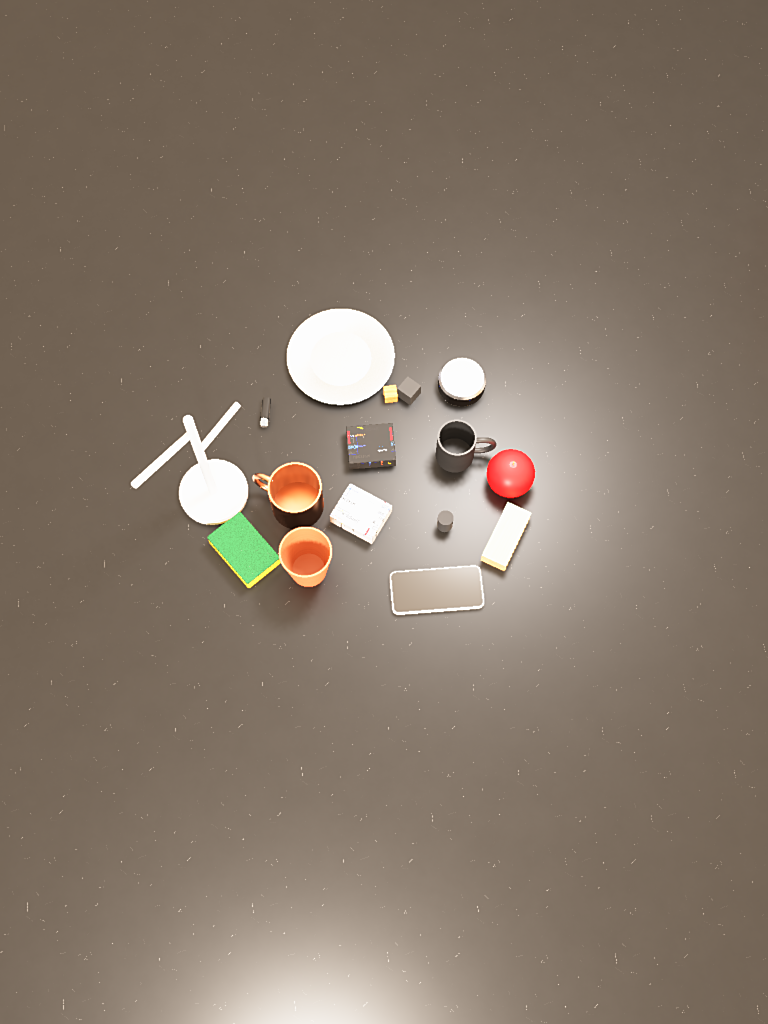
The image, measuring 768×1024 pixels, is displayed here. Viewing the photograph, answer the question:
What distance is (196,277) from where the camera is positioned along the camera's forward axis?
7.314 feet

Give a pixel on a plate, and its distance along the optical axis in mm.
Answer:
[340, 356], 2167 mm

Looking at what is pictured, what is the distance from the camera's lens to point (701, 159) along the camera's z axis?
7.629 feet

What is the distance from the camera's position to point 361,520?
6.651ft

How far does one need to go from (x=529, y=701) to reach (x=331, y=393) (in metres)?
0.647

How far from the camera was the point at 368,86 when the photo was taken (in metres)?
2.386

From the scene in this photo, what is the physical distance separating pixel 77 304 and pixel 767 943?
1606mm

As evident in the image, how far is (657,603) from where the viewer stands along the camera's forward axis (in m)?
2.007

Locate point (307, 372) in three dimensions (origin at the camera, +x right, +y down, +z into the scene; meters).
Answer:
(-0.138, -0.252, 2.149)

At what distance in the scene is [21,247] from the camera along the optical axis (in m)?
2.252

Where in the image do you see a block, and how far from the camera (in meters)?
(506,536), 2.021 meters

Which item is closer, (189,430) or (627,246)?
(189,430)

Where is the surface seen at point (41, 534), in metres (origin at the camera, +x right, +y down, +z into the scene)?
(-0.590, 0.039, 2.048)

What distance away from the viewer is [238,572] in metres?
1.996

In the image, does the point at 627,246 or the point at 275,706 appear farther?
the point at 627,246

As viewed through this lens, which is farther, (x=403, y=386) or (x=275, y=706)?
(x=403, y=386)

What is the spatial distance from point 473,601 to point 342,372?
488 mm

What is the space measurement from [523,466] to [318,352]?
1.454 feet

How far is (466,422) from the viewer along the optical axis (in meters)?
2.042
